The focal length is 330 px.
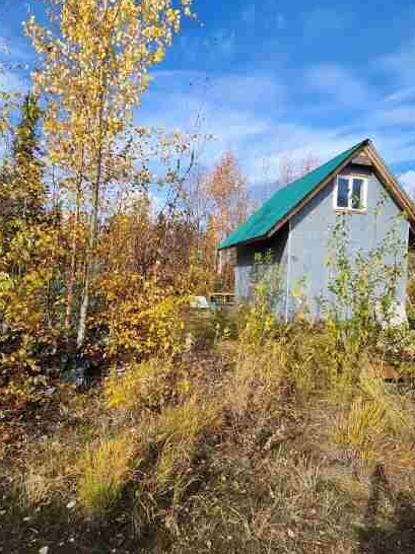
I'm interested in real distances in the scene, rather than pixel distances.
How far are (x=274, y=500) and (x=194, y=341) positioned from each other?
139 inches

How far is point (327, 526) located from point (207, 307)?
6.61 metres

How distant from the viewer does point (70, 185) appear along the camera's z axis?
4.34 m

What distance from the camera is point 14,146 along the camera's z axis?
3516mm

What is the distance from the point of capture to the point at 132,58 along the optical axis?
3.91 meters

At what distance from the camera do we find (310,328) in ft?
15.4

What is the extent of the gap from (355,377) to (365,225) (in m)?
7.65

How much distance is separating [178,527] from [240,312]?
4.77 metres

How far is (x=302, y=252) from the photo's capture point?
9.88 meters

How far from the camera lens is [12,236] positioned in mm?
3036

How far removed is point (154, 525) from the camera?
2169mm

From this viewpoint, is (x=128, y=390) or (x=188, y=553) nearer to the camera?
(x=188, y=553)

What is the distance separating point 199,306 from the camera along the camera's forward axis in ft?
25.2

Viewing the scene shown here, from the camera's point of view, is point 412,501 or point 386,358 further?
point 386,358

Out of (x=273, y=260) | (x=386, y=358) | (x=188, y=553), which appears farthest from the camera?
(x=273, y=260)

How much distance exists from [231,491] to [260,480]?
0.87 ft

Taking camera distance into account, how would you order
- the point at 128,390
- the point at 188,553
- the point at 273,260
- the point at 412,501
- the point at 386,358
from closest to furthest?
the point at 188,553 → the point at 412,501 → the point at 128,390 → the point at 386,358 → the point at 273,260

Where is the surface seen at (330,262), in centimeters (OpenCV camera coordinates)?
(147, -17, 390)

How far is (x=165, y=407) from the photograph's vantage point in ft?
11.4

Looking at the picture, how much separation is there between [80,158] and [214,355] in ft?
11.4

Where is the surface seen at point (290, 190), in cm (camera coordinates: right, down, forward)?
(311, -323, 1223)

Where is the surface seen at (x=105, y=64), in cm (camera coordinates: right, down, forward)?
(-122, -253, 394)

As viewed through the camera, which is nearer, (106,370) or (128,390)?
(128,390)
